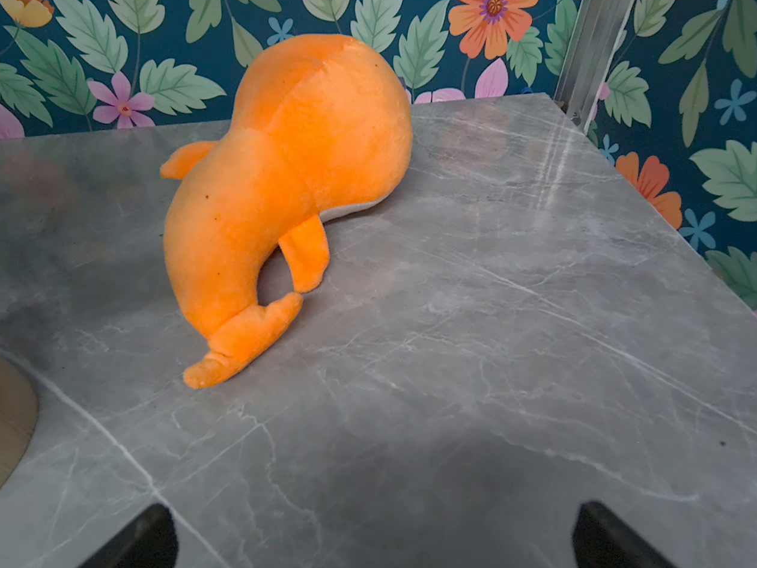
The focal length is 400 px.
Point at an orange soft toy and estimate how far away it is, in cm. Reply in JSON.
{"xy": [307, 160], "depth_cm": 22.9}
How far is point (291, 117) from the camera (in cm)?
22.4
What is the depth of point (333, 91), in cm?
22.7
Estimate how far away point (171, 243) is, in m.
0.209
